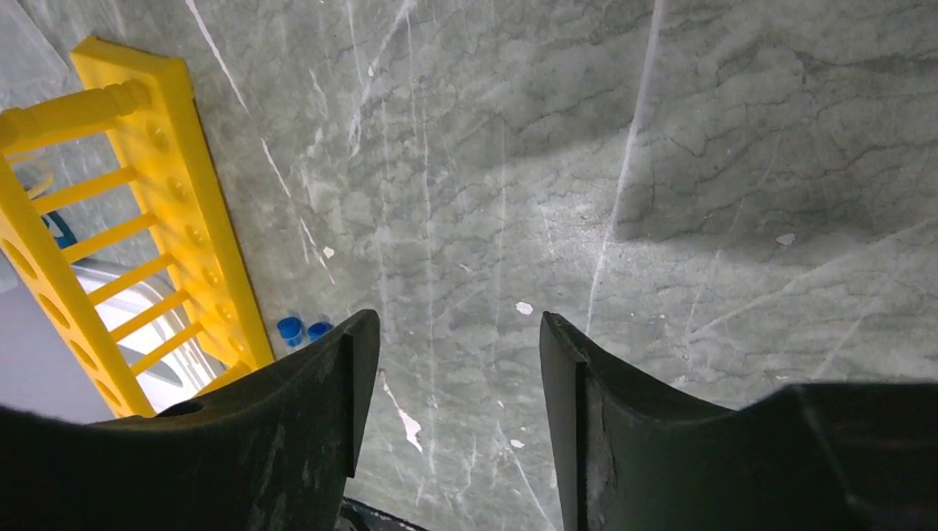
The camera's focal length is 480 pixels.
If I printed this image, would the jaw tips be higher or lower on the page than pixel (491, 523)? Higher.
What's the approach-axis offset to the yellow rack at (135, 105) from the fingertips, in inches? 4.9 inches.
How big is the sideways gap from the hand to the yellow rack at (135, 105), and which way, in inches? Left by 6.3 inches.
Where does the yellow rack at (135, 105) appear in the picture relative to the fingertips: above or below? Above.
